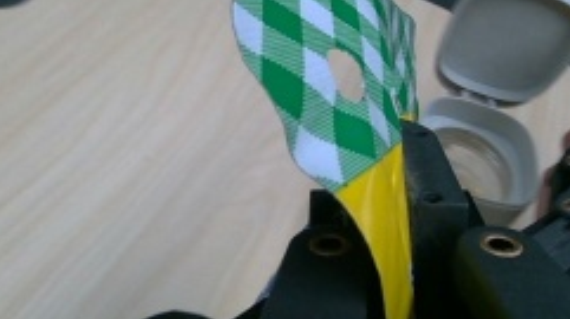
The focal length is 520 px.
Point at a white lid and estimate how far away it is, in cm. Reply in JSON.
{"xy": [516, 29], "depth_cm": 29.6}
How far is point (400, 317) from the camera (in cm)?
6.9
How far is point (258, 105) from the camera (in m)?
0.41
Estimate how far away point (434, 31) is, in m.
0.53
